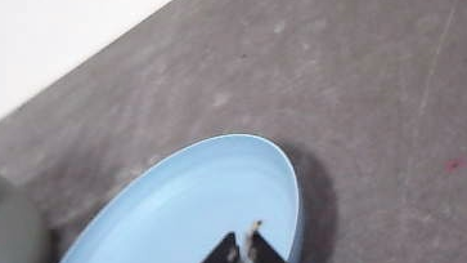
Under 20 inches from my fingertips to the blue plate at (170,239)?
Yes.
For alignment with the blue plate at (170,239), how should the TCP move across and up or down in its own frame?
Left by 1.8 inches, then down by 5.0 inches.
